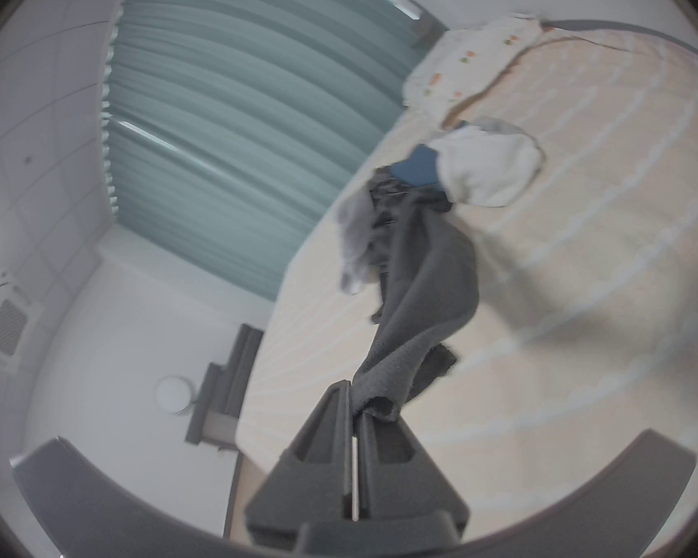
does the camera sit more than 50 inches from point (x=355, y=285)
no
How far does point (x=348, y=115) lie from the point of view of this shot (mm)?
1182 millimetres
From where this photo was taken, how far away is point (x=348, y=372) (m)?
0.409 metres
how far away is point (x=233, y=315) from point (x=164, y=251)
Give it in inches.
52.9 inches
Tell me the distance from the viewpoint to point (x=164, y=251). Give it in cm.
232.7 centimetres
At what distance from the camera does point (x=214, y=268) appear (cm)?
254.6 centimetres
